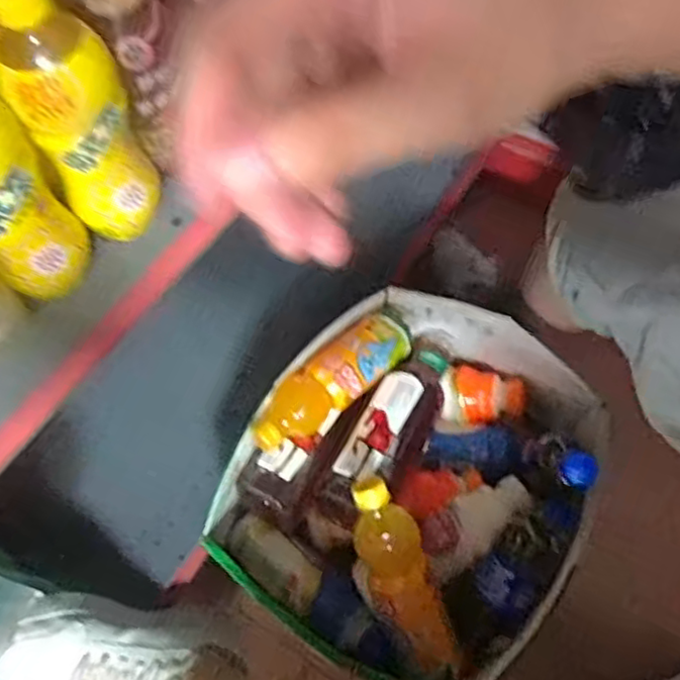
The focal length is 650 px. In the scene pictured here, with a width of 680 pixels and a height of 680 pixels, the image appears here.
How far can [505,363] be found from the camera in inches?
30.20

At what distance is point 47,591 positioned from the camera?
0.685m

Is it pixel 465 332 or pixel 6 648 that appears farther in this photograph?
pixel 465 332

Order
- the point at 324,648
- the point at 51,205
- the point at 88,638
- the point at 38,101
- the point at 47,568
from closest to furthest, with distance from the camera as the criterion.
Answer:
1. the point at 38,101
2. the point at 51,205
3. the point at 324,648
4. the point at 88,638
5. the point at 47,568

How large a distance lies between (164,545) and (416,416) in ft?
1.185

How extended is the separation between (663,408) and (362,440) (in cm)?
28.1

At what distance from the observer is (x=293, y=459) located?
0.683 m

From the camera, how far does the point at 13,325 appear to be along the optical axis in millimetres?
470

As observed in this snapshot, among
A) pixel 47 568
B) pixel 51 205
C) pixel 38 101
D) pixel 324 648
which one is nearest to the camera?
pixel 38 101

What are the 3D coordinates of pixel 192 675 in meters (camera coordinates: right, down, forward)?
(-0.148, 0.337, 0.665)

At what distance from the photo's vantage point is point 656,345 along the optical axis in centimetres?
52.3

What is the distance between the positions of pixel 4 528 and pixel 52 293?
41.0cm

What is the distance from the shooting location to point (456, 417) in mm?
775

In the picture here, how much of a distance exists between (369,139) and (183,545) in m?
0.749

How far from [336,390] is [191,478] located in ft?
0.913

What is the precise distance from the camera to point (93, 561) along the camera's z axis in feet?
2.547

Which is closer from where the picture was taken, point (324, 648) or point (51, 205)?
point (51, 205)

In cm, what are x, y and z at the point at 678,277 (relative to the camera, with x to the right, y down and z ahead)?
(26.7, -4.9, 51.3)

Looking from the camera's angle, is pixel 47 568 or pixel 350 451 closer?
pixel 350 451

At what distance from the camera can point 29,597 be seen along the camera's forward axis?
0.641 meters

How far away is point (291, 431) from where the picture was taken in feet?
2.185

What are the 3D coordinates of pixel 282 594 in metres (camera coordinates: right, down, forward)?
(-0.059, 0.259, 0.671)

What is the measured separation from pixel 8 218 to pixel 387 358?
0.413 meters
